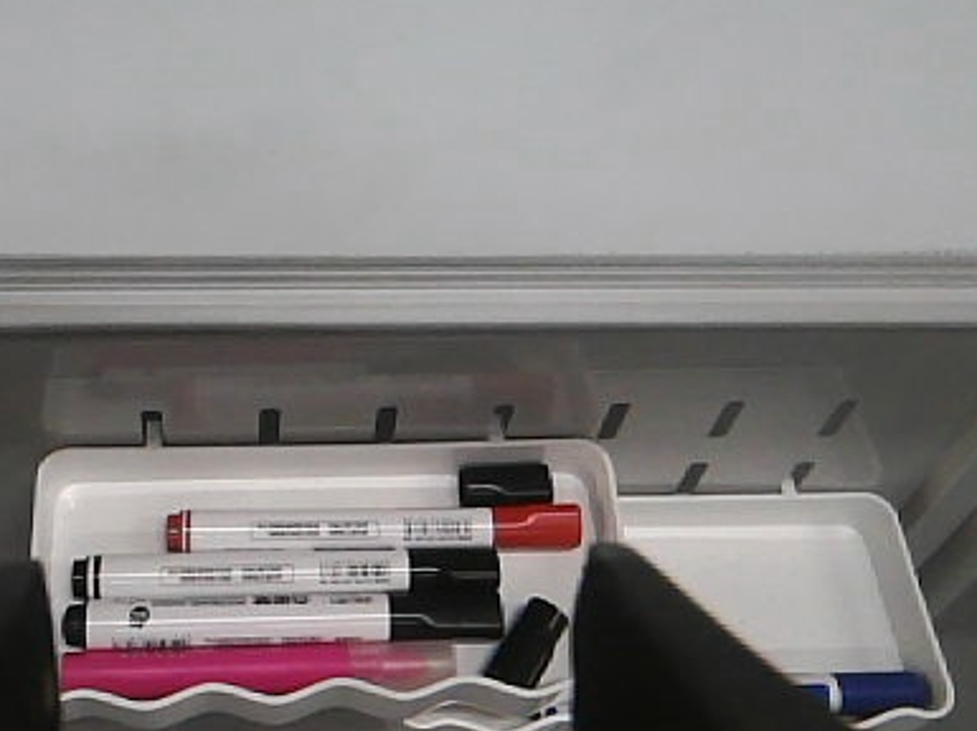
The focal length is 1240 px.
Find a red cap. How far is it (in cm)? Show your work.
Location: (521, 524)
Edge pixels: (496, 529), (583, 525)
Apparent size = √((583 - 496)² + (529 - 525)²) = 87 px
Actual size ≈ 3.0 cm
Depth = focal length × actual size / apparent size = 1240 × 3.0 / 87 = 42.8 cm
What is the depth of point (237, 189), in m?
0.293
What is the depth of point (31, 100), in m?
0.282
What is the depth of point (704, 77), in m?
0.292
